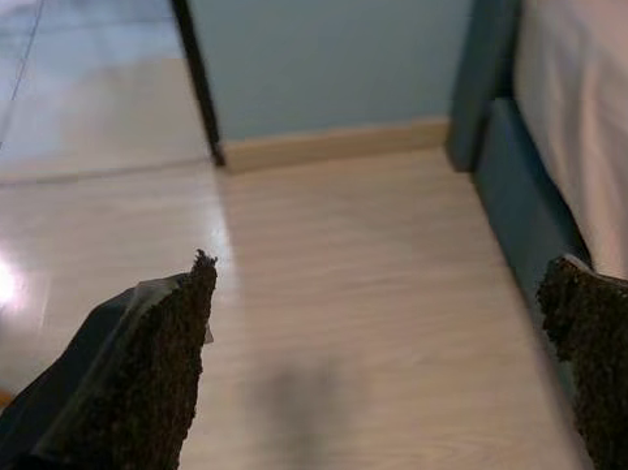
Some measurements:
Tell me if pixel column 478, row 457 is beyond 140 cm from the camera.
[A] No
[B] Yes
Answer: A
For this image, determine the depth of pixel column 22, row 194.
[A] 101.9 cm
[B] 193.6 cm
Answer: A
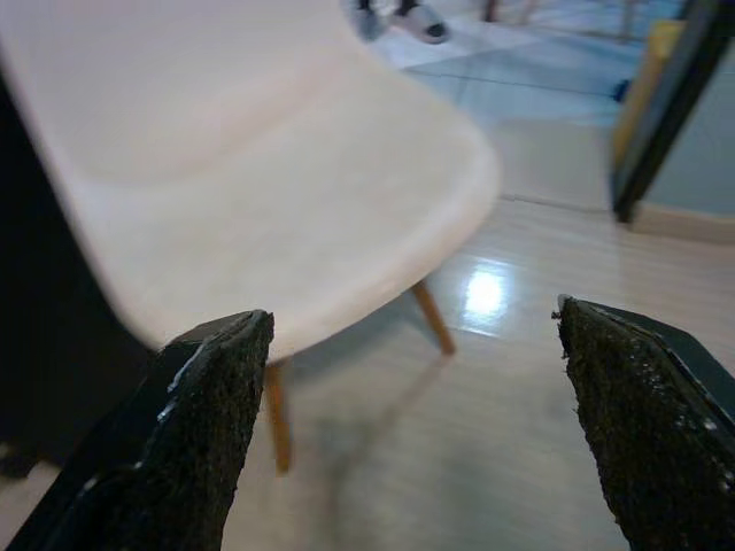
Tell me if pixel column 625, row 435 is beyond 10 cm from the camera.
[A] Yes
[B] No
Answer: B
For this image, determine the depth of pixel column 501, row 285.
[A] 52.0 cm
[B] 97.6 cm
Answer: B
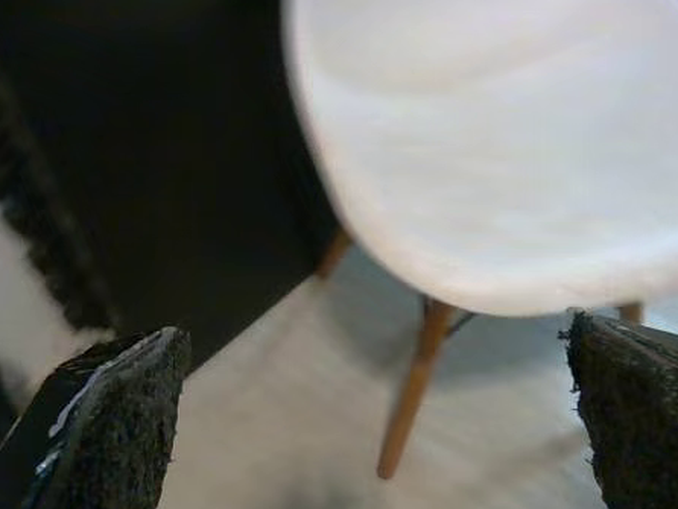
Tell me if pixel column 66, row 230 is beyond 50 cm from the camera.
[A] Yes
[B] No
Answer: A
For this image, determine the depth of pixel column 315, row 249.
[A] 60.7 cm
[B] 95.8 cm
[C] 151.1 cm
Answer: B
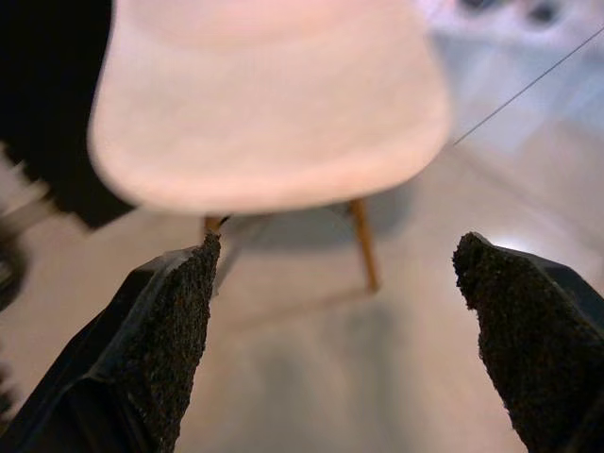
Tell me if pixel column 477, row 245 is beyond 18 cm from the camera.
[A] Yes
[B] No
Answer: B
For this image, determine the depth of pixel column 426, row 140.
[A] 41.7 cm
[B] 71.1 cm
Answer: A
